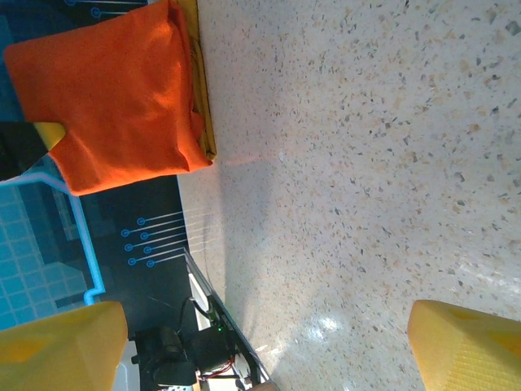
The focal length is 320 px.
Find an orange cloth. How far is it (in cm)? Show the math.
Position in the image: (112, 79)
Edge pixels: (90, 26), (136, 181)
Size in pixels = sqrt((136 - 90)**2 + (181 - 26)**2) = 162 px
Actual size ~ 18.8 cm
Depth = focal length * actual size / size in pixels = 320 * 18.8 / 162 = 37.1 cm
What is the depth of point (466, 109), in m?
0.117
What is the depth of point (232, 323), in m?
0.518
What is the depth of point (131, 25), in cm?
35.5
